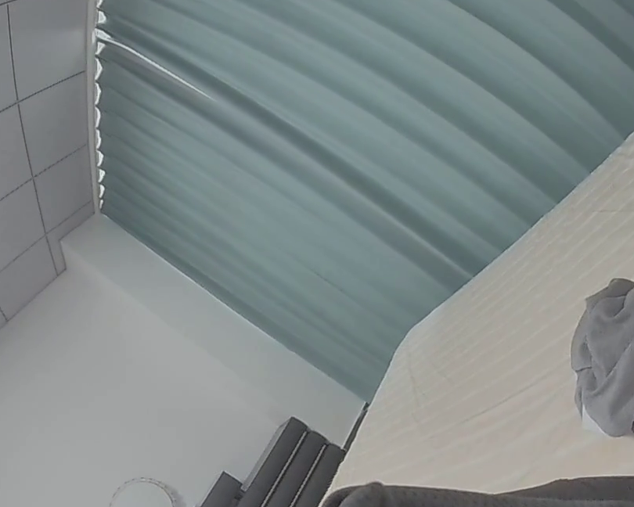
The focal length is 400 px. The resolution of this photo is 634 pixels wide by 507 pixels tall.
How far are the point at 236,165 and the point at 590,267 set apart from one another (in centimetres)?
193.1

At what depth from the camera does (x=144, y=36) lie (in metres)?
2.060

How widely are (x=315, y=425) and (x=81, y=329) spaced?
2.091 metres

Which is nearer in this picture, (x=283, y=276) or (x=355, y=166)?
(x=355, y=166)

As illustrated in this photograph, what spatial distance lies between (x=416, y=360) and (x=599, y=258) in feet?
2.978

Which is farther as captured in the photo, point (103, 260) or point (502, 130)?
point (103, 260)

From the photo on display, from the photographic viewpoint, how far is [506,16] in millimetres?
1294

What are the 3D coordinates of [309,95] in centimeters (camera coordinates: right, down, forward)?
(-3.4, -74.2, 186.3)

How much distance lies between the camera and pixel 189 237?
9.760ft

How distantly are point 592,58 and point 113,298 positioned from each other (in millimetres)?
3496

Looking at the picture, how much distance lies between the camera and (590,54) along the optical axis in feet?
3.998

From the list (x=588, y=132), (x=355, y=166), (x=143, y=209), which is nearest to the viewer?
(x=588, y=132)

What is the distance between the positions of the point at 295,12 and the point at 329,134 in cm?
57.2

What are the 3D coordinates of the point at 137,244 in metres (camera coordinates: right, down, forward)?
(-1.536, -0.104, 3.320)

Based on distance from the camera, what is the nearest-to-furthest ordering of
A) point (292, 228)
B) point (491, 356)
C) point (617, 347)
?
point (617, 347)
point (491, 356)
point (292, 228)

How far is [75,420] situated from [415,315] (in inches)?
103.11

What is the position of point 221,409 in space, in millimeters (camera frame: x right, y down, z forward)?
(-761, 1221, 3000)

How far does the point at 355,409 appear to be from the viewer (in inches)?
121.08

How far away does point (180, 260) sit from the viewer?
3.212 meters

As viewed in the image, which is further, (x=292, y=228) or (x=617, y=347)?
(x=292, y=228)

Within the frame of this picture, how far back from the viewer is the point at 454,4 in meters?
1.357

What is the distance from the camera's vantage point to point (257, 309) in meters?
3.094

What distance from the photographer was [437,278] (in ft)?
6.996
